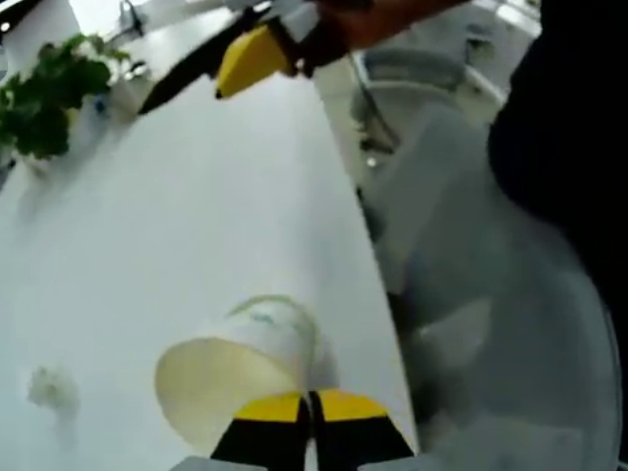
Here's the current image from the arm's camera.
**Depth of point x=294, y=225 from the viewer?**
334 millimeters.

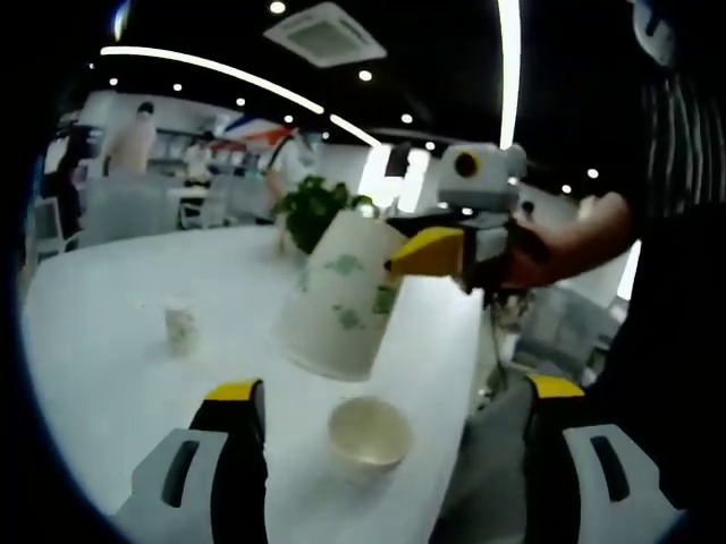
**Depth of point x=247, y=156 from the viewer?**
3434 millimeters.

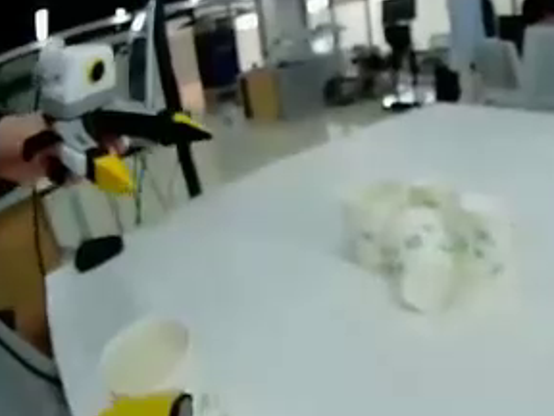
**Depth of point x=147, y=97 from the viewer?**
712 millimeters.

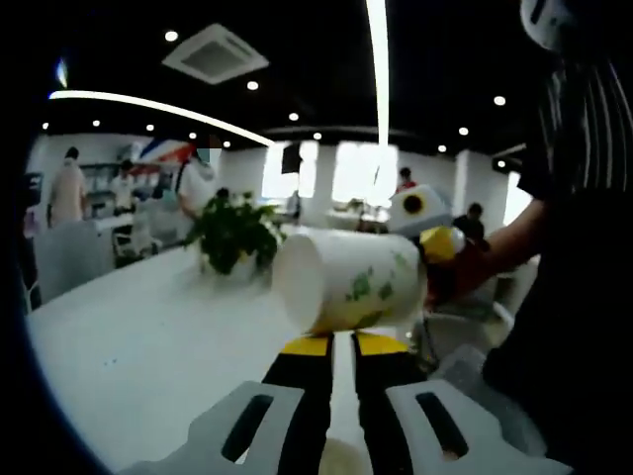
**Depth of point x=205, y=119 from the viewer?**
2992 millimeters.

